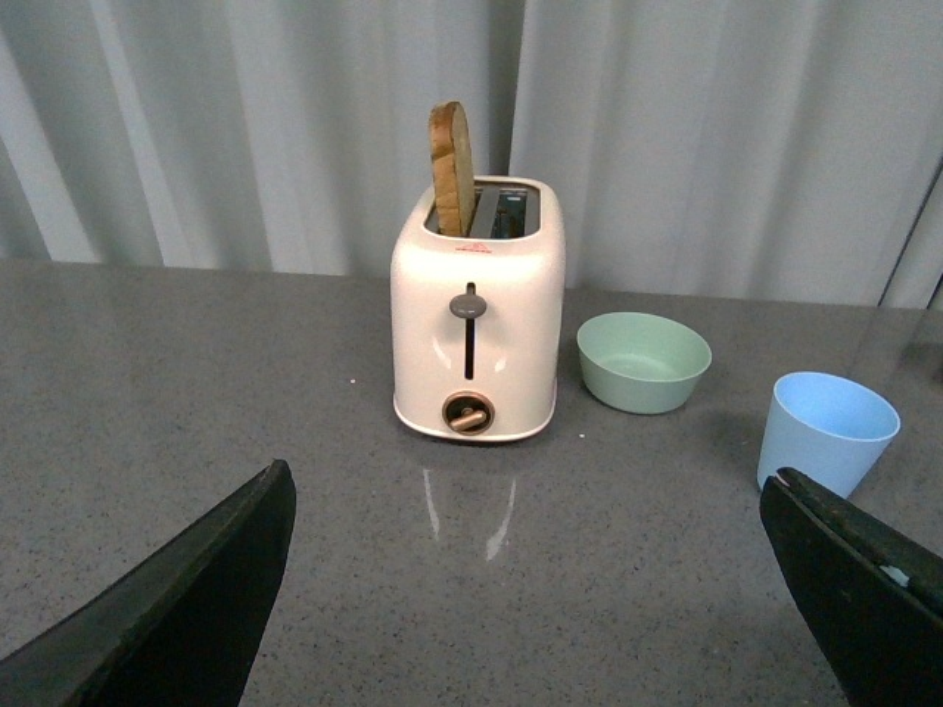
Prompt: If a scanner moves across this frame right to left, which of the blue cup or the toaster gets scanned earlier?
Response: the blue cup

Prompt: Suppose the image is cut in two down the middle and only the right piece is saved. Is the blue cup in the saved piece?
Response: yes

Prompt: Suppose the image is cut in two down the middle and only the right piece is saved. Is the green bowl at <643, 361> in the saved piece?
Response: yes

